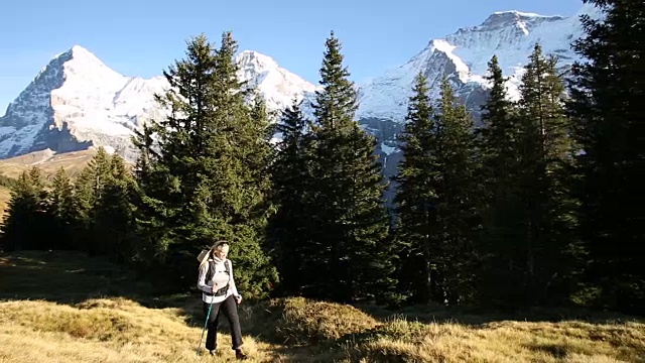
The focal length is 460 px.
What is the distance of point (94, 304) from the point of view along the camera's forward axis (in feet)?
64.7

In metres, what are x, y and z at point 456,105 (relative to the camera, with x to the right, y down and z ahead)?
(9.03, -5.15, 31.27)

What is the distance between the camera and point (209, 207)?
23609 mm

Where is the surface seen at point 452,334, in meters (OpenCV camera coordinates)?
(2.85, 3.36, 10.16)

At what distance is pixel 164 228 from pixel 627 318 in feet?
63.9

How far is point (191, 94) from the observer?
25438 millimetres

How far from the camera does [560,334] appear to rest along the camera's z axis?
10.6m

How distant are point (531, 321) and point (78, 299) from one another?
21313 millimetres

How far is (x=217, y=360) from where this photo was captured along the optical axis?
9.94 metres

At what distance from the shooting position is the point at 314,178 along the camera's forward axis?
92.2ft

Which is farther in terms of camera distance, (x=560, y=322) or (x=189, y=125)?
(x=189, y=125)

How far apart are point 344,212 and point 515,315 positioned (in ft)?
42.1

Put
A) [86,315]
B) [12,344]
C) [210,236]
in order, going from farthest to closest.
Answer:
1. [210,236]
2. [86,315]
3. [12,344]

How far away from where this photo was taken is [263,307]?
1902cm

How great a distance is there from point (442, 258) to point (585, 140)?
11377 mm

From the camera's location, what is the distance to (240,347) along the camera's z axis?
10273 millimetres

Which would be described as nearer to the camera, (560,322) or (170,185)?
(560,322)

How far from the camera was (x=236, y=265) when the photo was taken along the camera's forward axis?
22891 mm

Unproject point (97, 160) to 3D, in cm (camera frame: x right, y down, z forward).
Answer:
(-3329, -305, 6831)

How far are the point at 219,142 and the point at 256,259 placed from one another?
6.33 m

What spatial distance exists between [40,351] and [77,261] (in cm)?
5735

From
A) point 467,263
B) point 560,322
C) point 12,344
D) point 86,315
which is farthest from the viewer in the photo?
point 467,263

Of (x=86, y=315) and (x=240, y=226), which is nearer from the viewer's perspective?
(x=86, y=315)
